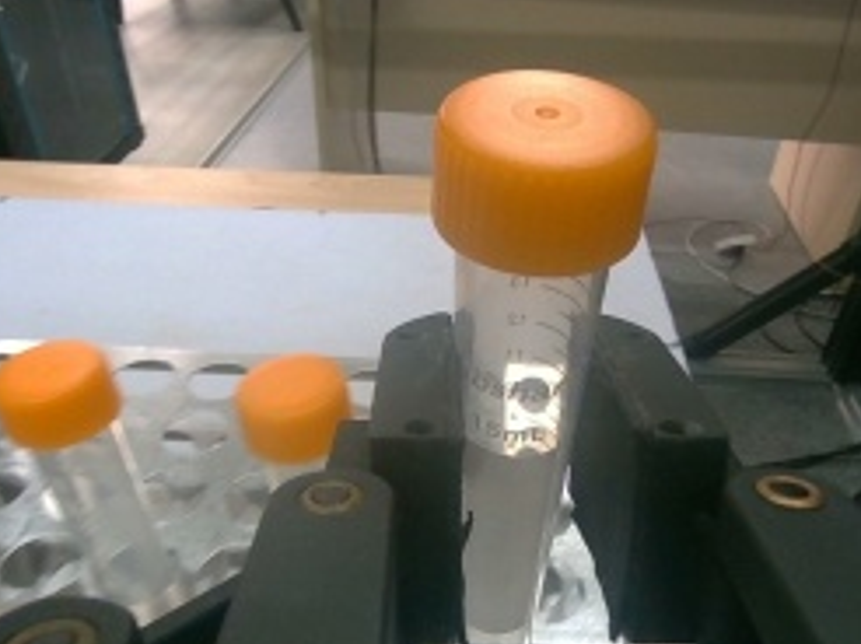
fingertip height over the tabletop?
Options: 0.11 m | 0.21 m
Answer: 0.11 m
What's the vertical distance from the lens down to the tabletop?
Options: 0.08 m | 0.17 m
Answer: 0.17 m
